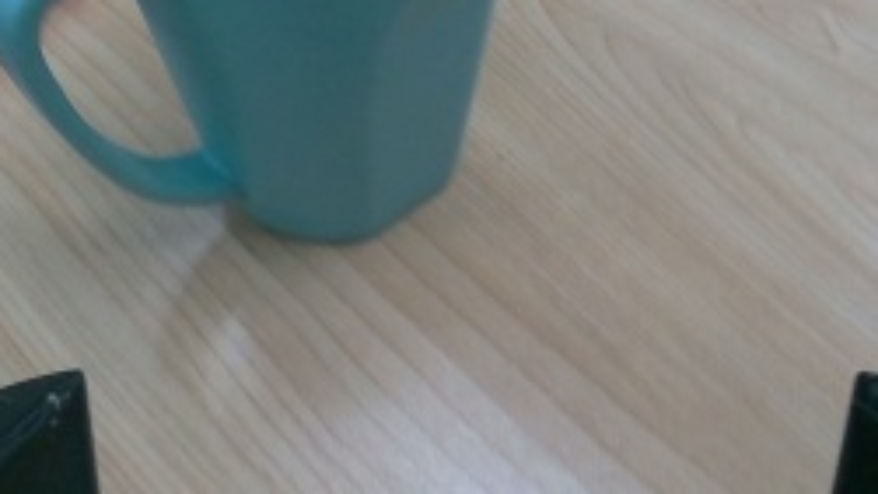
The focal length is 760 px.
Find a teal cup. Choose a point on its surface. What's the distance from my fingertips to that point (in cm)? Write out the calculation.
Where the fingertips would meet: pixel (454, 397), depth ≈ 11.2 cm
Teal cup: pixel (320, 29), depth ≈ 14.4 cm
Ahead = object depth − fingertip depth = 14.4 − 11.2 = 3.2 cm
Right of the fingertips ≈ -2.3 cm
Down from the fingertips ≈ -6.8 cm
Total distance = √(ahead² + right² + down²) = √(3.2² + (-2.3)² + (-6.8)²) = 7.9 cm
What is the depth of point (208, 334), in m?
0.197
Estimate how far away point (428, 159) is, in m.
0.197
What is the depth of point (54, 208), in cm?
21.8
